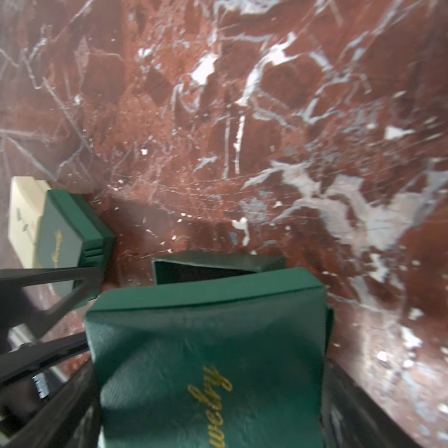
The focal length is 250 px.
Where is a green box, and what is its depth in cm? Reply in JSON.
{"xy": [207, 353], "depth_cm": 8.6}
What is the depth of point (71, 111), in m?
0.282
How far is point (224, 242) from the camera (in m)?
0.174
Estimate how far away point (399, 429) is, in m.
0.062
